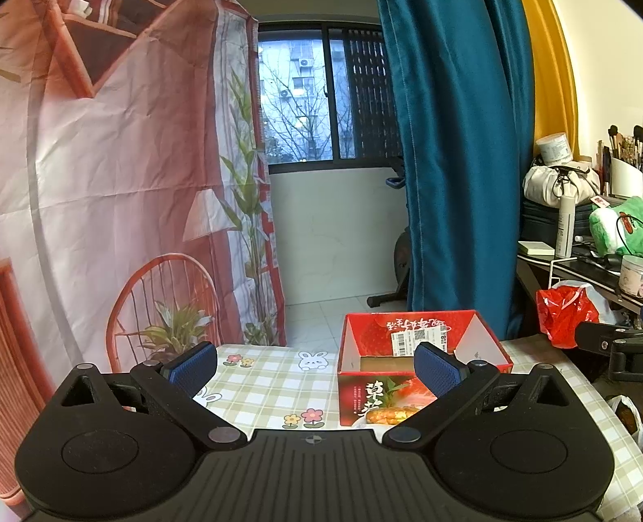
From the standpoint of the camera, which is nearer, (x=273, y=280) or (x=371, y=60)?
(x=273, y=280)

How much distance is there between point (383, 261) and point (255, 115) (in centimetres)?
155.8

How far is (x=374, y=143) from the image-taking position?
2.235m

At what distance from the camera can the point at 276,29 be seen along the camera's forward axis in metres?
1.938

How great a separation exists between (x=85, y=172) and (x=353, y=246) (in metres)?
2.002

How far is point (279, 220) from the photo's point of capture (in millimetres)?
2174

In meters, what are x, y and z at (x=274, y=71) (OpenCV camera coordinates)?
(-0.355, -1.495, 2.048)

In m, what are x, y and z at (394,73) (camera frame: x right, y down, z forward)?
(0.169, -0.434, 0.595)

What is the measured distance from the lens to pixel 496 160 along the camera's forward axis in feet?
1.866

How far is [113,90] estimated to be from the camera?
401mm

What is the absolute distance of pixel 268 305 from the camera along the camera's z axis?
1.178m

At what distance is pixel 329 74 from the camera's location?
2.089 meters

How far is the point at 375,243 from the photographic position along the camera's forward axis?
2.274 metres

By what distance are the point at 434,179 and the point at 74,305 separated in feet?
2.458

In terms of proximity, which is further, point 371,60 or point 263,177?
point 371,60

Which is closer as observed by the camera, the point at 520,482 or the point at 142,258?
the point at 520,482

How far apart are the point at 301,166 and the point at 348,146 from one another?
0.403 metres

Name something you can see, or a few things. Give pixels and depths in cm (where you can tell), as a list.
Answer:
- red box (373,337): 67.7 cm
- checked table (258,384): 62.9 cm
- dark-framed window (316,99)
